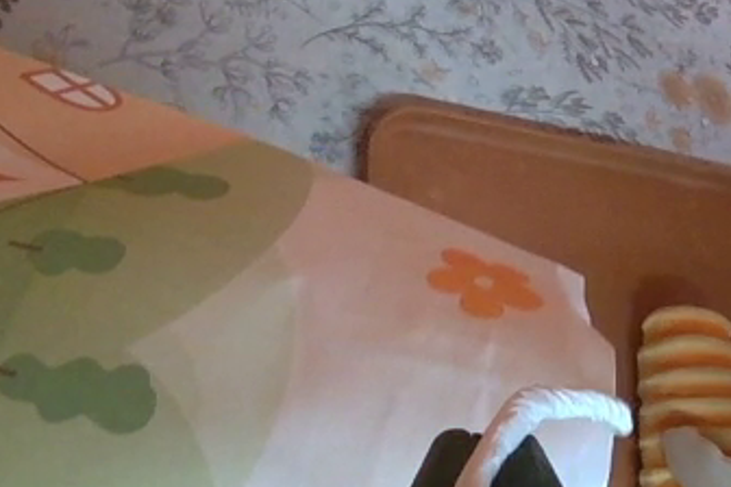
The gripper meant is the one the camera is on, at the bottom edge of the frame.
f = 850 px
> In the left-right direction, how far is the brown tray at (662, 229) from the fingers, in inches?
4.6 in to the right
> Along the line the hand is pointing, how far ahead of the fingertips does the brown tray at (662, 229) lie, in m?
0.389 m
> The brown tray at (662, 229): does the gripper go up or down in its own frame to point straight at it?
down
